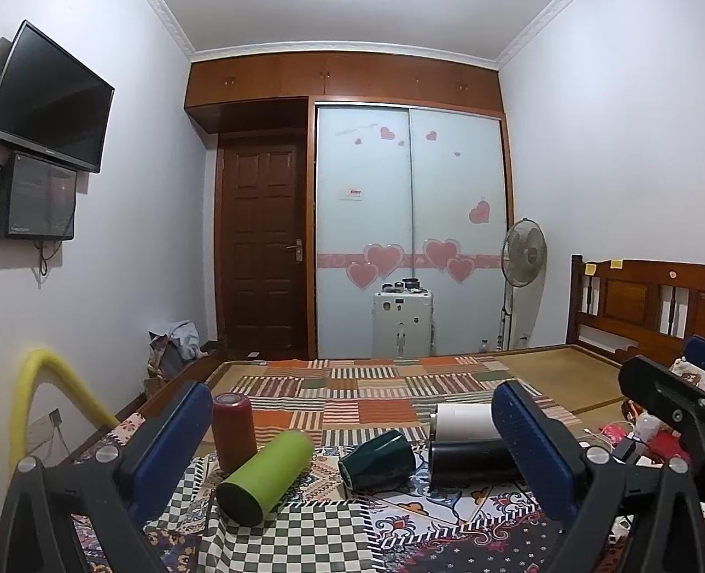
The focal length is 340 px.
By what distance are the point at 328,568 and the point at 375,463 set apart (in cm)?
15.7

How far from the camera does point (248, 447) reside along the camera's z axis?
40.7cm

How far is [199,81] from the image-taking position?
2137 mm

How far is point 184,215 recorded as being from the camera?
2400 mm

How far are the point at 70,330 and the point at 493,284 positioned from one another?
268.5cm

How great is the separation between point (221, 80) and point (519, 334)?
304.9cm

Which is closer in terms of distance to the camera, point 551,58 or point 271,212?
point 551,58

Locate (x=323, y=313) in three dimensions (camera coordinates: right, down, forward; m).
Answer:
(-0.207, 0.189, 2.401)

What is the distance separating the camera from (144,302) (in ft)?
5.861

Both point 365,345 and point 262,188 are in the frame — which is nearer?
point 365,345

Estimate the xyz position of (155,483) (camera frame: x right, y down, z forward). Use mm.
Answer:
(-53, 53, 67)

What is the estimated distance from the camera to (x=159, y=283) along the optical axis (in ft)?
6.578

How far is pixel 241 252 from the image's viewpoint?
9.573 feet

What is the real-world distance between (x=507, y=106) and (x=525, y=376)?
2.160 meters

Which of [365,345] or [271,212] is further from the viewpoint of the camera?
[271,212]

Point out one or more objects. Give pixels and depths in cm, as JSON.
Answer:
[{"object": "dark green cup", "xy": [378, 463], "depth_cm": 38.6}, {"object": "red cup", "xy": [233, 431], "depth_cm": 39.5}, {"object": "tabletop", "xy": [298, 563], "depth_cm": 25.5}, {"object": "black flask", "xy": [467, 463], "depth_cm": 37.1}, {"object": "white bottle", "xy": [462, 421], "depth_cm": 44.4}, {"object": "green bottle", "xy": [265, 476], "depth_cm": 34.8}]

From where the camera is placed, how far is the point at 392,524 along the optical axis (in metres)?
0.321

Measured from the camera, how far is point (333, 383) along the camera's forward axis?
1295 mm
